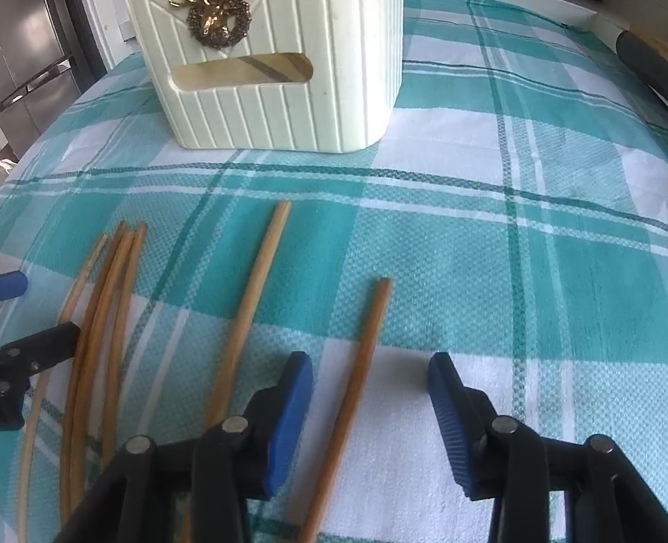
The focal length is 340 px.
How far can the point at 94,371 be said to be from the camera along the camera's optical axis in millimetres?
132

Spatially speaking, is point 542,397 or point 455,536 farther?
point 542,397

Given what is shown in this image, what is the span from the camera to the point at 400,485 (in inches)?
3.89

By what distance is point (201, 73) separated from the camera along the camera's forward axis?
16.5 centimetres

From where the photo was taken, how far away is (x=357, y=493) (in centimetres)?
9.9

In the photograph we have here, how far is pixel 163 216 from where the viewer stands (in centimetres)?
18.4

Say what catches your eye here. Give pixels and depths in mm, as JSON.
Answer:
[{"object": "teal-and-white checked tablecloth", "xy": [566, 275], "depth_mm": 133}, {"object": "cream ribbed holder", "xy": [286, 56], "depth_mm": 149}]

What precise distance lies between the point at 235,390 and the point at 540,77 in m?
0.35

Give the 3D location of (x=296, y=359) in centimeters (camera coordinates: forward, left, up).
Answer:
(11.5, 1.3, -3.1)

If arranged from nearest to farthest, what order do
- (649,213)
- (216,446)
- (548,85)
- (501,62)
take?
(216,446), (649,213), (548,85), (501,62)

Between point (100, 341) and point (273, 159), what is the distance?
0.15 m

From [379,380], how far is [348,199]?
3.68 inches

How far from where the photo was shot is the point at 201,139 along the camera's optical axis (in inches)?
8.22

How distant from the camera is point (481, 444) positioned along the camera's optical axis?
6.3 cm

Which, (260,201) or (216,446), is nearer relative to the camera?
(216,446)

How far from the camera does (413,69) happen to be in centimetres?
25.5

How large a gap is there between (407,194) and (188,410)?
5.77 inches

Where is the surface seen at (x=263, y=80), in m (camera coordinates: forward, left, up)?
(0.163, 0.041, 0.105)
